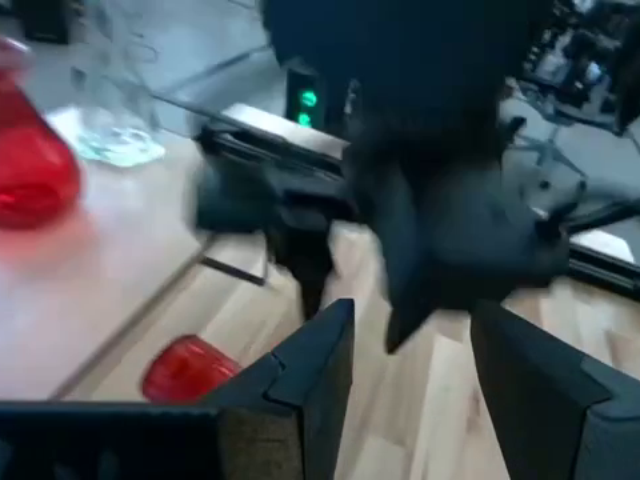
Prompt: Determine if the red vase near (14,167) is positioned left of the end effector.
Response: yes

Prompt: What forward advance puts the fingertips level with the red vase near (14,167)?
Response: 15.7 cm

